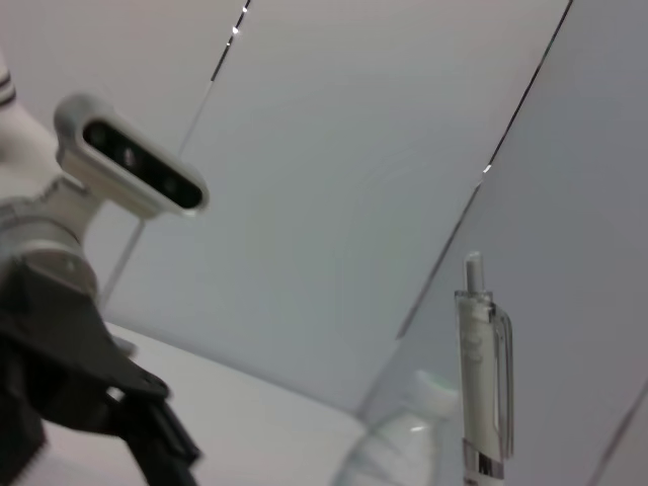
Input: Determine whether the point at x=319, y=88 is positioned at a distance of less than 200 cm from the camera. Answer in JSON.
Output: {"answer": true}
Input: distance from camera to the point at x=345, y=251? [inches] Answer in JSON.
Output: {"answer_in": 34}
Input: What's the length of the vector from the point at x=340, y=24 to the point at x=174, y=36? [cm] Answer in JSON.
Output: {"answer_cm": 21}
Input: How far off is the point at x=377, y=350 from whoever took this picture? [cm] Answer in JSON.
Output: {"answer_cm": 91}
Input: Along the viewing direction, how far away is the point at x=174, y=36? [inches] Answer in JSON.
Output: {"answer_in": 30}
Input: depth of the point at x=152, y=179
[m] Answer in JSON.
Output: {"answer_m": 0.34}
